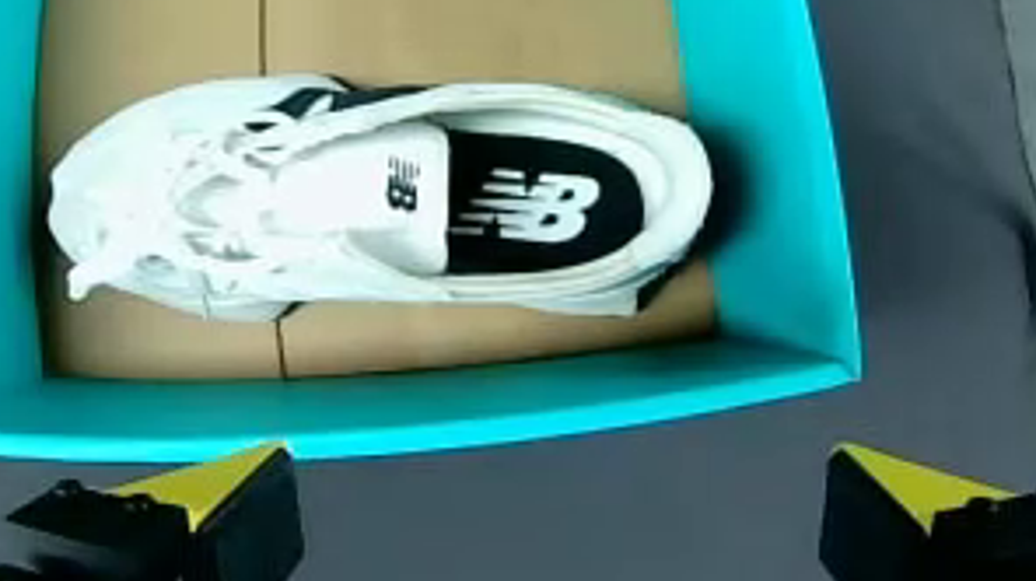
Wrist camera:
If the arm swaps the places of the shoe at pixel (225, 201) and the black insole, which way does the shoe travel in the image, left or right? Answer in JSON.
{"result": "right"}
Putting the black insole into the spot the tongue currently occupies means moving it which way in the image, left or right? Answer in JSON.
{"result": "left"}
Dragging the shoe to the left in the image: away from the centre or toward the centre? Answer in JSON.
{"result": "away from the centre"}
